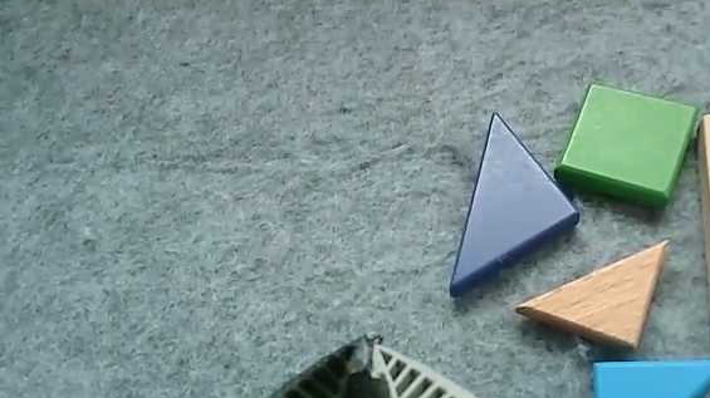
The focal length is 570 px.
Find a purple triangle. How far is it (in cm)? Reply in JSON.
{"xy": [508, 209], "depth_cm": 17.6}
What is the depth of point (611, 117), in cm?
18.0
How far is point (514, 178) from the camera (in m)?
0.18
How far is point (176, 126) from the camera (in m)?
0.23
